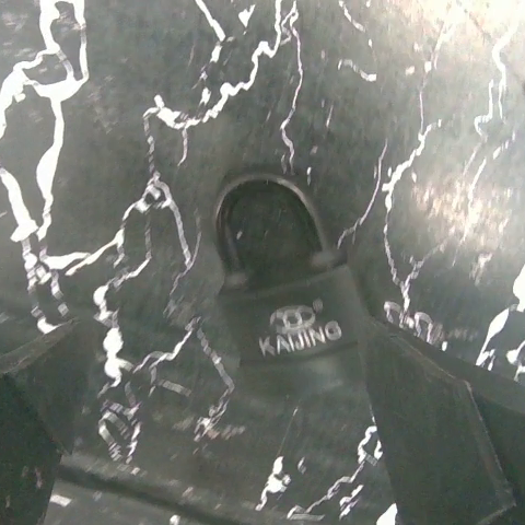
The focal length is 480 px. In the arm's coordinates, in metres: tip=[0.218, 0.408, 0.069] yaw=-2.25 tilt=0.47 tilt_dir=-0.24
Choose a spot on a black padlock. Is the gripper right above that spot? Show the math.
Black padlock: at (296, 328)
Going straight down, the gripper lands at: (238, 258)
Error right in the picture ≈ 0.027 m
Error up in the picture ≈ -0.016 m
Picture right, in the arm's axes = (cos(yaw), sin(yaw)) = (cos(-2.25), sin(-2.25)) = (-0.628, -0.778)
Picture up, in the arm's axes = (-sin(yaw), cos(yaw)) = (0.778, -0.628)
Move = error right × picture right + error up × picture up = 0.027 × (-0.628, -0.778) + (-0.016) × (0.778, -0.628) = (-0.029, -0.011) m
Target = tip + move = (0.218, 0.408) + (-0.029, -0.011) = (0.189, 0.397) m
Distance to move = √((-0.029)² + (-0.011)²) = 0.031 m
Lined up (within 0.02 m)? 0.031 ≥ 0.02, so no
